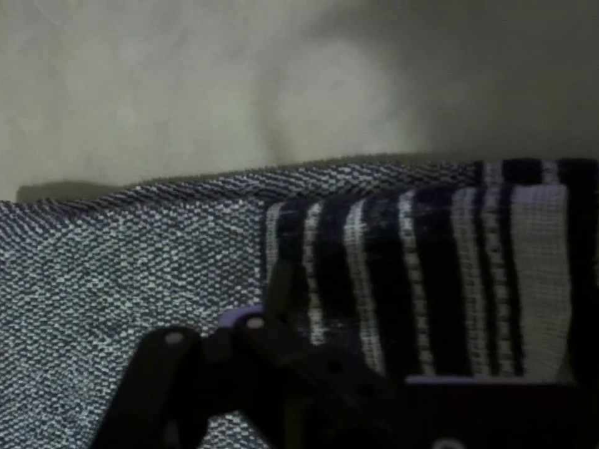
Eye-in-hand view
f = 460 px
distance from camera to the spot at <466, 316> (inches) = 5.7
camera-to-spot at <528, 221> distance (inches) = 5.1
depth reading for the spot at <241, 42> (inches) = 9.3
